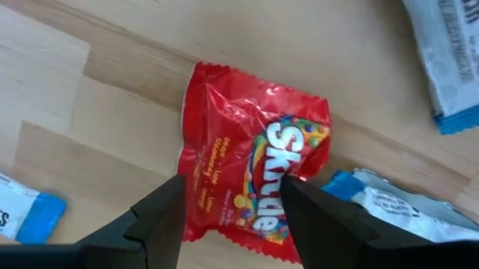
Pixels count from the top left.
- how much to move the arm left or right and up or down so it lines up with the red packet near [256, 123]
Report lengths in cm.
- That's 0.5 centimetres to the right and 2.7 centimetres up.
